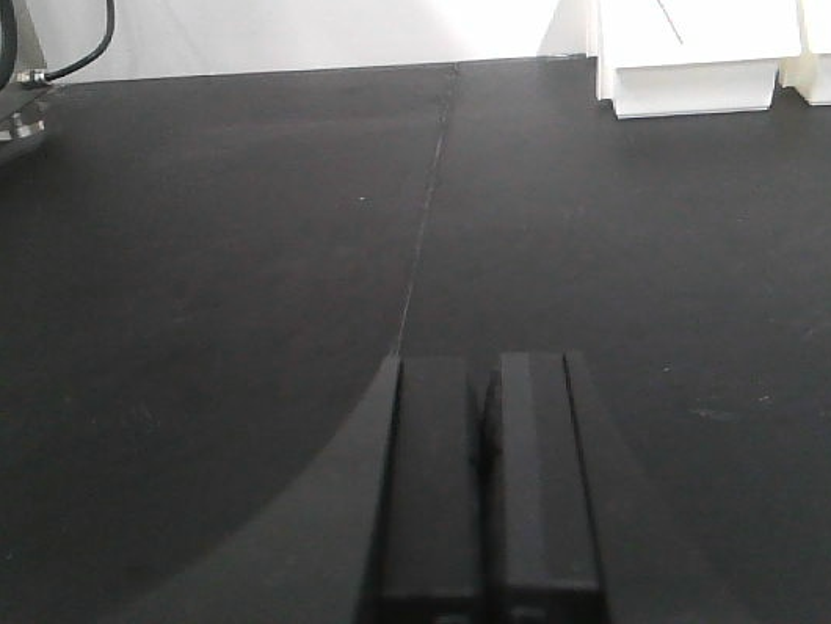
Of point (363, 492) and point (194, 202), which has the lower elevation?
point (194, 202)

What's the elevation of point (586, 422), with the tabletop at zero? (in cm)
17.7 cm

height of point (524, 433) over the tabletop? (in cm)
17.8 cm

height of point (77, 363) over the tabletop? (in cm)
0.0 cm

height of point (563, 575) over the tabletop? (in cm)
18.2 cm

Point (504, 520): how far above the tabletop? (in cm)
18.0 cm

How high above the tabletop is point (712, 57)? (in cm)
5.5 cm

